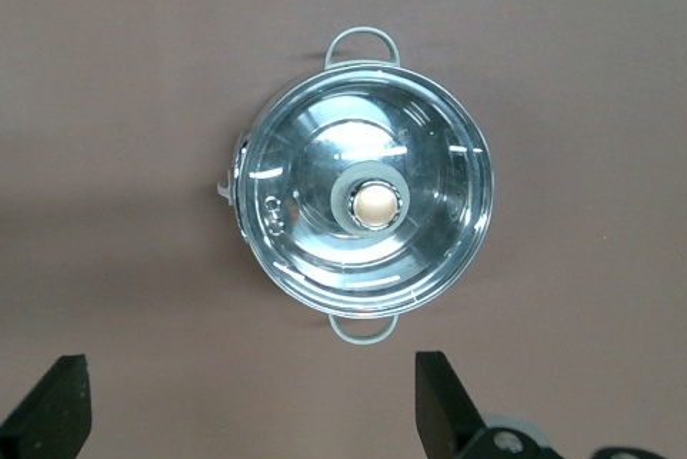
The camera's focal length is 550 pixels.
depth from camera for the pot at (357,188)
1. 473 mm
2. 247 mm
1

how far left or right do the fingers have to go to be in line with the pot at (357,188)
1. left by 72 mm
2. right by 72 mm
2

